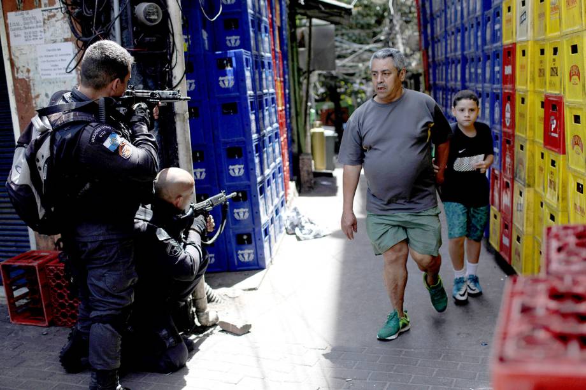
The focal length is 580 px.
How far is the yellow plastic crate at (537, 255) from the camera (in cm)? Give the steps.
Edges: (537, 237), (537, 274)
Physical size ~ 32.7 cm
Size in the image = 274 - 237 = 37 px
Depth = focal length * physical size / size in the image = 580 * 32.7 / 37 = 512.6 cm
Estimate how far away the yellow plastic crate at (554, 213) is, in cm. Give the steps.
Edges: (542, 213), (567, 213)
Physical size ~ 20.9 cm
Size in the image = 567 - 542 = 25 px
Depth = focal length * physical size / size in the image = 580 * 20.9 / 25 = 484.9 cm
